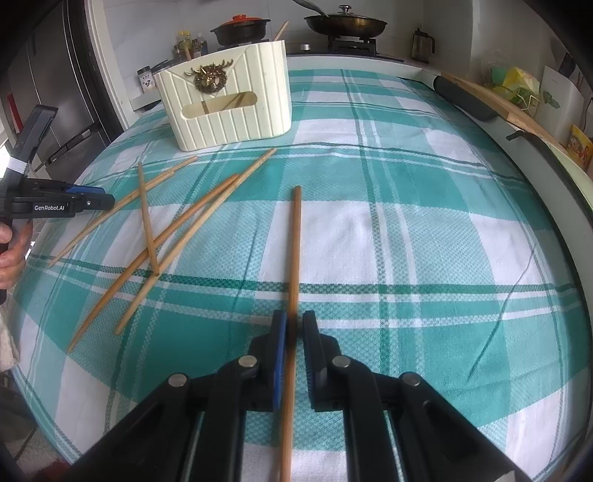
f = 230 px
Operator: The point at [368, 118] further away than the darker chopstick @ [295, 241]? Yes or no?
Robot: yes
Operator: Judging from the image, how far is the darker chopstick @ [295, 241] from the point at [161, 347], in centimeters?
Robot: 11.9
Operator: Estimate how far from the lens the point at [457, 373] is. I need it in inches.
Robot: 3.8
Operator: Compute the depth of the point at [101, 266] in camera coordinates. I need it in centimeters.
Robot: 16.9
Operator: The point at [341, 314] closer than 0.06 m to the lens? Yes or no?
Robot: no
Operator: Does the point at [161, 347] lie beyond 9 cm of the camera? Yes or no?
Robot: yes
